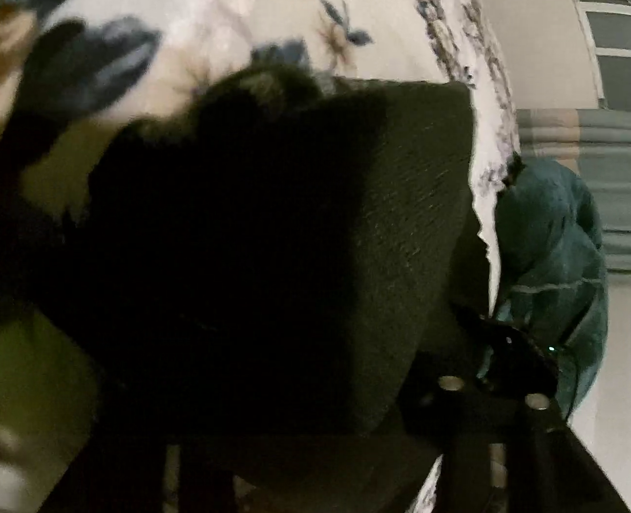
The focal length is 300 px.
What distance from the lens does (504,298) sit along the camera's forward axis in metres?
0.501

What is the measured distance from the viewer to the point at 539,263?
0.463 meters

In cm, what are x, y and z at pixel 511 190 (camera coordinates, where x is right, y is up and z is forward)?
(37.7, 12.8, 48.1)

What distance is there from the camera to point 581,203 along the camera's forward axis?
637 millimetres

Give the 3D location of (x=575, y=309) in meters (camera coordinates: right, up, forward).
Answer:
(0.652, -0.138, 0.535)

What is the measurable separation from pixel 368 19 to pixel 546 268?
22.18 inches

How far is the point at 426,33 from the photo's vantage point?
8.29 inches

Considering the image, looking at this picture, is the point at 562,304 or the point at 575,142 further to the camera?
the point at 575,142

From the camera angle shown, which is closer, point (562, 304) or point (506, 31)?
point (562, 304)

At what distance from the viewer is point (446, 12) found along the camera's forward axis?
0.921 feet

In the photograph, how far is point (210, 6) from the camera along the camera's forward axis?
6.1 cm

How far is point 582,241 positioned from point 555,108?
2.552 feet

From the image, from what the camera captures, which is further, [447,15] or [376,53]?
[447,15]

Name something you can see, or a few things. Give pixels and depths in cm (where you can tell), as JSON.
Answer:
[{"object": "teal cloth", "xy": [557, 257], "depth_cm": 46.0}, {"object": "dark garment", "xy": [281, 232]}]

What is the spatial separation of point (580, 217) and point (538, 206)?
461mm

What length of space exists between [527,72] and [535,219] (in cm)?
99.3

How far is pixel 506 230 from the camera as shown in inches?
19.06

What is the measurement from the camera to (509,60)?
892mm
